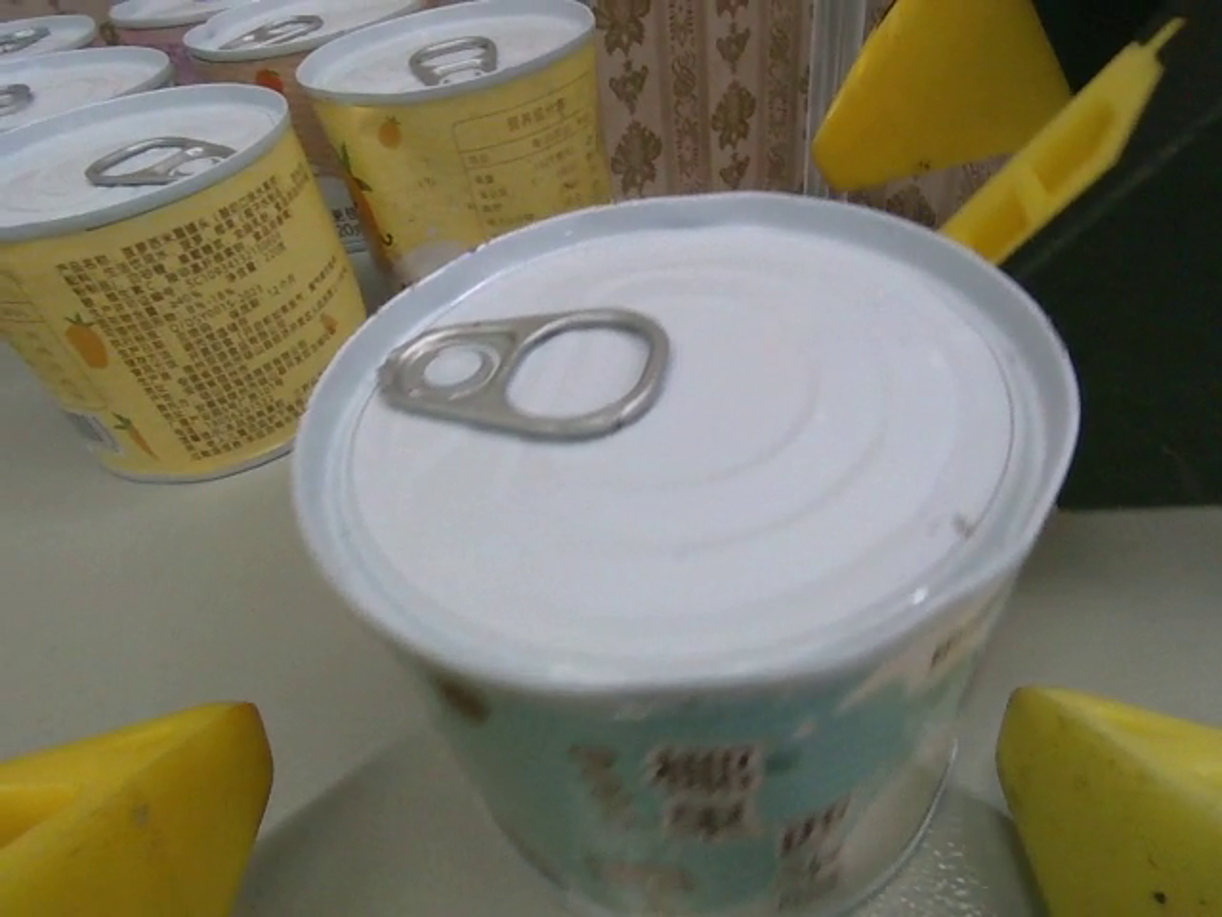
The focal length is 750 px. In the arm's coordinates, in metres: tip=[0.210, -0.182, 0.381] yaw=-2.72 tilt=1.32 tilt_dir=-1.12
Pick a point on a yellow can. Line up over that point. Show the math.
Yellow can: pixel (180, 297)
Where the gripper would land: (631, 732)
Error right in the image ≈ -0.083 m
Error up in the image ≈ 0.080 m
Image right, in the arm's axes = (cos(yaw), sin(yaw)) = (cos(-2.72), sin(-2.72)) = (-0.912, -0.409)
Image up, in the arm's axes = (-sin(yaw), cos(yaw)) = (0.409, -0.912)
Move = error right · image right + error up · image up = -0.083 · (-0.912, -0.409) + 0.080 · (0.409, -0.912) = (0.108, -0.039) m
Target = tip + move = (0.210, -0.182) + (0.108, -0.039) = (0.318, -0.221) m
Distance to move = √(0.108² + (-0.039)²) = 0.115 m
Lined up before moving (within 0.02 m)? 0.115 ≥ 0.02, so no
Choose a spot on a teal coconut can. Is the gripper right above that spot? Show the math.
Teal coconut can: pixel (684, 482)
Where the gripper would land: (631, 732)
Error right in the image ≈ 0.009 m
Error up in the image ≈ -0.003 m
Image right, in the arm's axes = (cos(yaw), sin(yaw)) = (cos(-2.72), sin(-2.72)) = (-0.912, -0.409)
Image up, in the arm's axes = (-sin(yaw), cos(yaw)) = (0.409, -0.912)
Move = error right · image right + error up · image up = 0.009 · (-0.912, -0.409) + (-0.003) · (0.409, -0.912) = (-0.009, -0.001) m
Target = tip + move = (0.210, -0.182) + (-0.009, -0.001) = (0.201, -0.183) m
Distance to move = √((-0.009)² + (-0.001)²) = 0.009 m
Lined up (within 0.02 m)? 0.009 < 0.02, so yes
